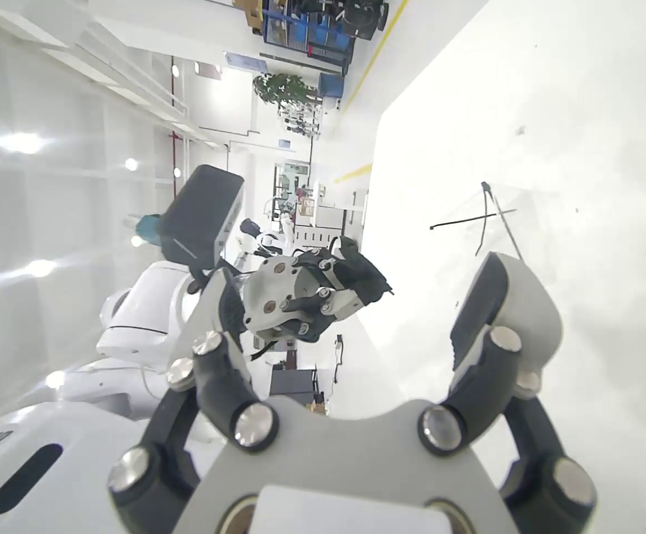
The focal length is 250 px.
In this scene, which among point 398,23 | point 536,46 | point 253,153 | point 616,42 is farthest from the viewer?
point 253,153

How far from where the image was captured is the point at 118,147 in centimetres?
499.8

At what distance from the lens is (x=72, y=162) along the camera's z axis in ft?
13.932

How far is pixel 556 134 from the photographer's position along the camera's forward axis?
18.5 centimetres

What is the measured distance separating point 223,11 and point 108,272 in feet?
15.889

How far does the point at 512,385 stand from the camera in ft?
0.206

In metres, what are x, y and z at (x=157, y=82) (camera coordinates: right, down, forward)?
(-3.280, -3.726, 5.120)

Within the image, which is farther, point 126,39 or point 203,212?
point 126,39

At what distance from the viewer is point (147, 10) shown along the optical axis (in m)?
3.632

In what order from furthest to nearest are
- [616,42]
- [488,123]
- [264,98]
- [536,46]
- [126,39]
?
[264,98] → [126,39] → [488,123] → [536,46] → [616,42]

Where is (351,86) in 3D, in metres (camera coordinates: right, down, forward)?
(0.510, -3.174, 4.077)

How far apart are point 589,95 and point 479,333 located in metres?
0.237

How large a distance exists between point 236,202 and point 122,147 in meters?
6.578

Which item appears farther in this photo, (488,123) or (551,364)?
(488,123)

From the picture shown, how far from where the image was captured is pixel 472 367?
6.8 cm

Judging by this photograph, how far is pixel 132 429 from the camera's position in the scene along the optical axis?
40.4 centimetres

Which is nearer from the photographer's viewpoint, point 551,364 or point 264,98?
point 551,364

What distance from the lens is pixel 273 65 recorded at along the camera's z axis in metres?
4.365

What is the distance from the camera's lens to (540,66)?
0.202 meters

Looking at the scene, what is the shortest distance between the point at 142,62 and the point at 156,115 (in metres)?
0.990

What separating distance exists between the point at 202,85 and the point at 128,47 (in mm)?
1448

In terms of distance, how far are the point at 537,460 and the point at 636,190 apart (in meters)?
0.192

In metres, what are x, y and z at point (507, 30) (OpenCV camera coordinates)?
(0.212, -0.273, 0.243)
